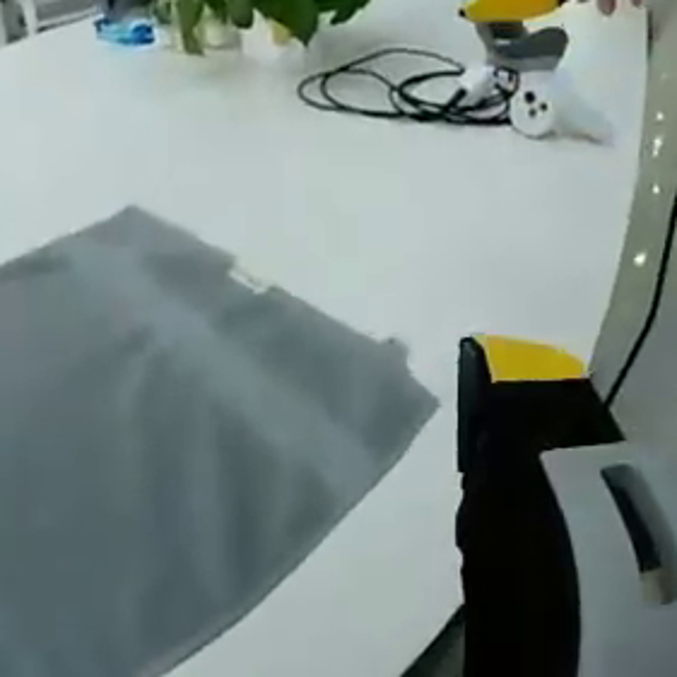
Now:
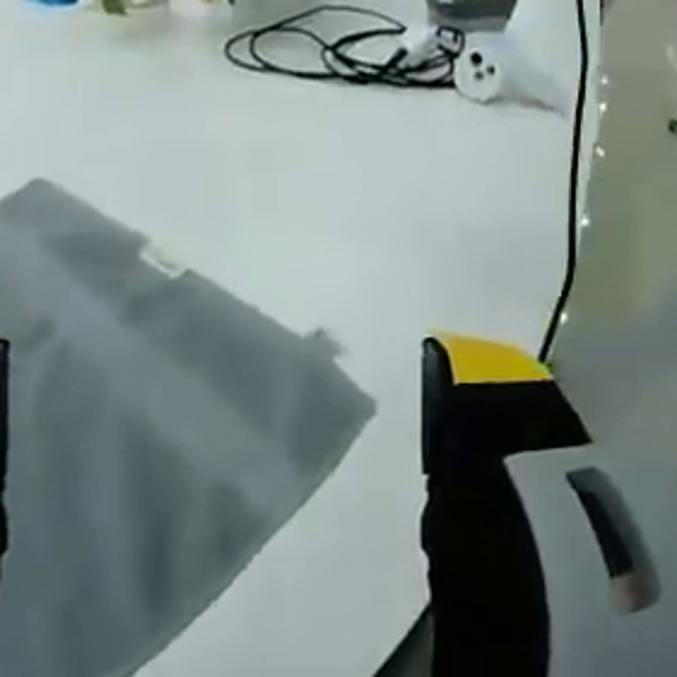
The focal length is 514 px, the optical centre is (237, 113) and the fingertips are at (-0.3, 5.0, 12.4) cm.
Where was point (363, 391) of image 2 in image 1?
[427, 391]
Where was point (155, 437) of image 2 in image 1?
[245, 431]
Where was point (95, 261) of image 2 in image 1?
[187, 278]
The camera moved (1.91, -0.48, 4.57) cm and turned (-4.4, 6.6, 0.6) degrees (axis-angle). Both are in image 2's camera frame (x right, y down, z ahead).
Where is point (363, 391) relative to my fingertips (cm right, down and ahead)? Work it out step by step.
In image 1: (427, 391)
Lens distortion: too large to triangulate
Depth ~ 25.8 cm
Right of the camera ~ 7.3 cm
Down from the camera ~ 16.0 cm
From the fingertips = (right, down, depth) - fingertips = (7.3, 16.0, 25.8) - (-0.3, 5.0, 12.4) = (7.6, 11.0, 13.4) cm
Between the fingers? no
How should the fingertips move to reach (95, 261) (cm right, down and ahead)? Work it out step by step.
In image 1: (187, 278)
Lens distortion: too large to triangulate
Depth ~ 35.7 cm
Right of the camera ~ -10.4 cm
Down from the camera ~ 10.8 cm
From the fingertips = (right, down, depth) - fingertips = (-10.4, 10.8, 35.7) - (-0.3, 5.0, 12.4) = (-10.1, 5.8, 23.3) cm
Between the fingers? no
